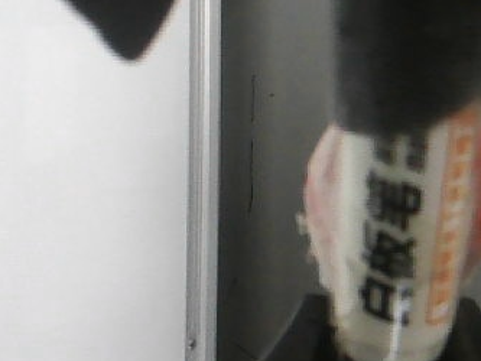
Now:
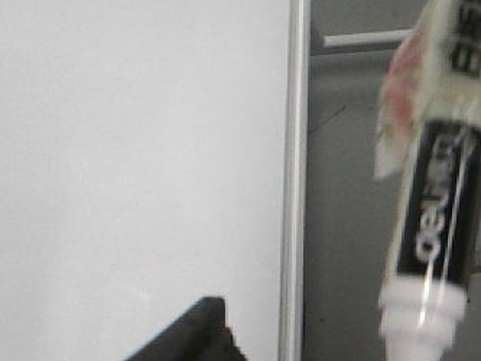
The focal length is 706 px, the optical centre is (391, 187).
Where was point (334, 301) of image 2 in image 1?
[284, 77]
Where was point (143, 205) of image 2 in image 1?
out of view
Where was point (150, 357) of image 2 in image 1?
on the gripper
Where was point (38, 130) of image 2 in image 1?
out of view
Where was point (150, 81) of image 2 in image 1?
out of view
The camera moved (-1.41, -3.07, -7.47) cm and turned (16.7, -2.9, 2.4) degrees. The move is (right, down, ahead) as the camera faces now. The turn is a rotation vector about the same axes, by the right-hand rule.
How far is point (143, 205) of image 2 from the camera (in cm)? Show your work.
Match in image 1: out of view, so can't triangulate
Estimated depth: about 37.5 cm
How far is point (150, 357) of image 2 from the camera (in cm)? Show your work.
Match in image 1: it moves with the camera, so can't triangulate
Estimated depth: about 9.4 cm
